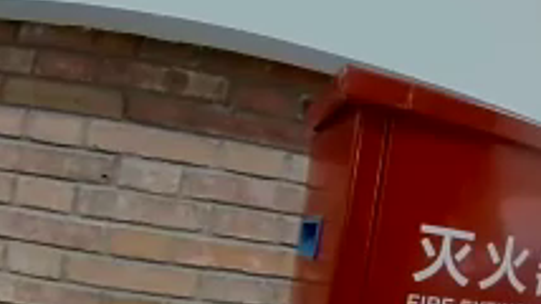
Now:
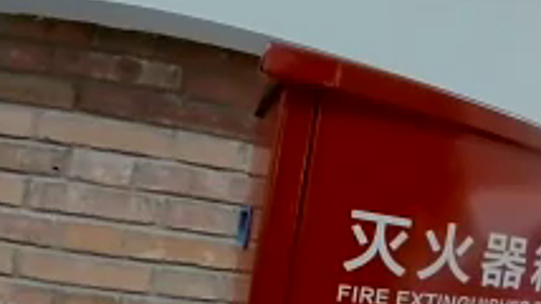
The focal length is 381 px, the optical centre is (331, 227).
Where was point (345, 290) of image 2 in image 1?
[413, 299]
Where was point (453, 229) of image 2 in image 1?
[512, 241]
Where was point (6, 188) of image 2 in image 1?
[55, 195]
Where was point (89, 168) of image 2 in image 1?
[138, 176]
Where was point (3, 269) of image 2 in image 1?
[51, 274]
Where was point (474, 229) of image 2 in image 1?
[528, 241]
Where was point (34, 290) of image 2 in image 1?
[81, 294]
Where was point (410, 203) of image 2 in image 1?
[470, 217]
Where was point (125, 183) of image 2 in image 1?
[173, 191]
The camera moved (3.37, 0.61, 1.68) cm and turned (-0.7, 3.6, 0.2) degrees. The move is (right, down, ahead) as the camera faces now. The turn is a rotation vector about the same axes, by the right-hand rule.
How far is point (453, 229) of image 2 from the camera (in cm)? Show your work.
Same point in image 1: (512, 241)
Lens distortion: too large to triangulate
Depth ≈ 28.4 cm
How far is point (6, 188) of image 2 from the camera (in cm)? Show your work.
Same point in image 1: (55, 195)
Lens distortion: too large to triangulate
Depth ≈ 53.4 cm
